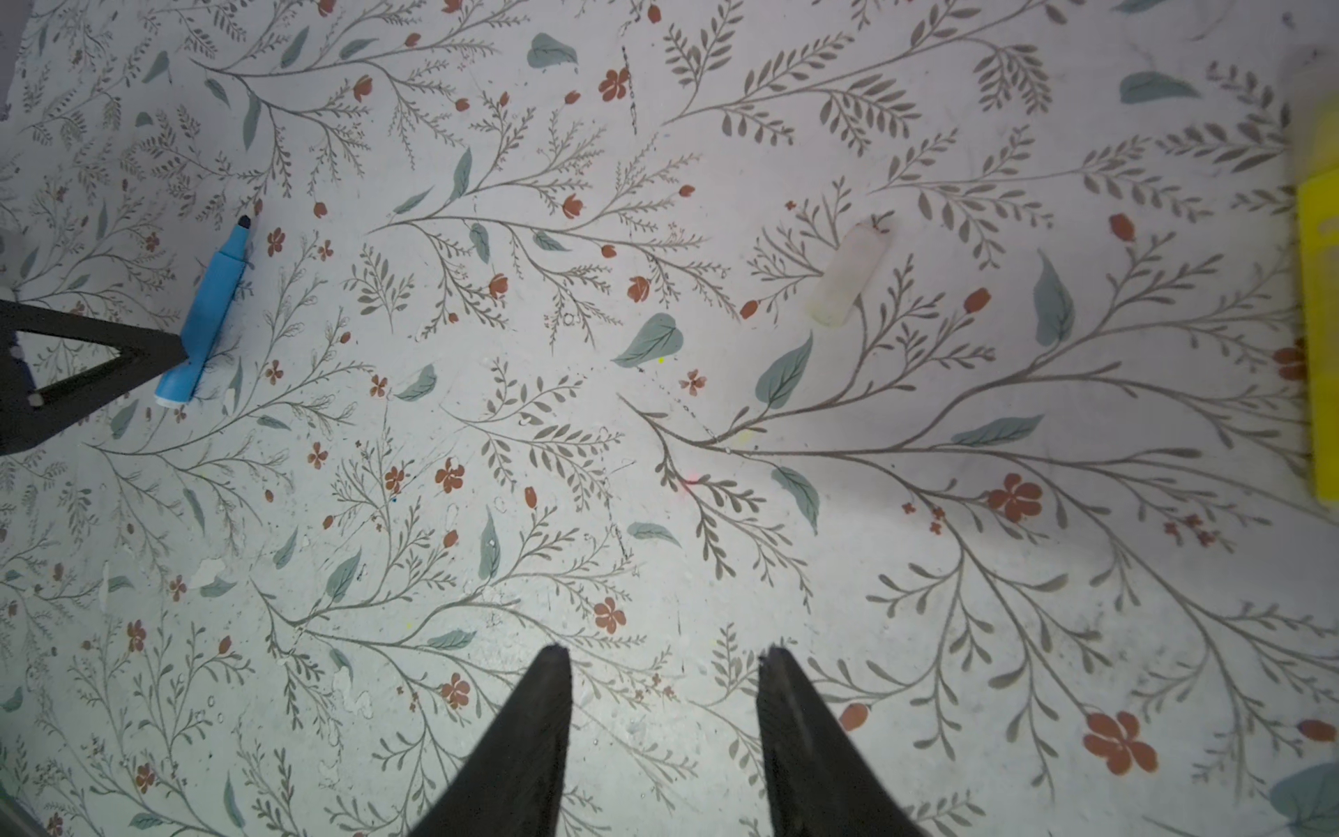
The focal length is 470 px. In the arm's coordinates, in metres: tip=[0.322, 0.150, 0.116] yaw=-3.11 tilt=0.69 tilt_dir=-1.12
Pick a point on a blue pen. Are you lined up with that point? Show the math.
Blue pen: at (220, 280)
Spot straight below the gripper: (740, 578)
Offset right in the picture: about -0.317 m
Offset up in the picture: about 0.154 m
Picture right, in the arm's axes = (cos(yaw), sin(yaw)) = (cos(-3.11), sin(-3.11)) = (-1.000, -0.032)
Picture up, in the arm's axes = (-sin(yaw), cos(yaw)) = (0.032, -1.000)
Move = offset right * picture right + offset up * picture up = -0.317 * (-1.000, -0.032) + 0.154 * (0.032, -1.000) = (0.322, -0.144) m
Target = tip + move = (0.322, 0.150) + (0.322, -0.144) = (0.644, 0.006) m
Distance to move = sqrt(0.322^2 + (-0.144)^2) = 0.353 m
Lined up (within 0.02 m)? 0.353 >= 0.02, so no
